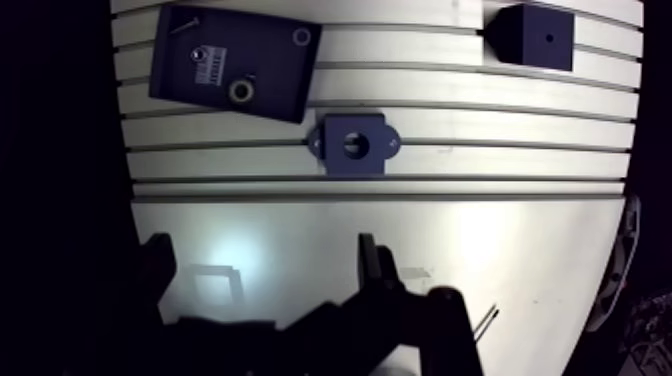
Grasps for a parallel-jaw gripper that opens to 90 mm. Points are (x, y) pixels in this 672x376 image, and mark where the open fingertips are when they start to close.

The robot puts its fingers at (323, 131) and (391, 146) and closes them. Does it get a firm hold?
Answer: Yes

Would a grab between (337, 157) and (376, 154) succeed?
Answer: No

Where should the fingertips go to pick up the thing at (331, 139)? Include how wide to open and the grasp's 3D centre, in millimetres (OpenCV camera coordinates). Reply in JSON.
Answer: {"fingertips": [[322, 143], [392, 142]], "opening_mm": 90, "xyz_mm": [32, -71, 488]}

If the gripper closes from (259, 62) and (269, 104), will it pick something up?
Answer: No

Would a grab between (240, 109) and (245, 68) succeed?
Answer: Yes

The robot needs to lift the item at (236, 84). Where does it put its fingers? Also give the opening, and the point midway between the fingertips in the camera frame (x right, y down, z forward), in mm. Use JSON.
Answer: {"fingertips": [[237, 68], [247, 110]], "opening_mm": 56, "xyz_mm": [-114, -139, 468]}

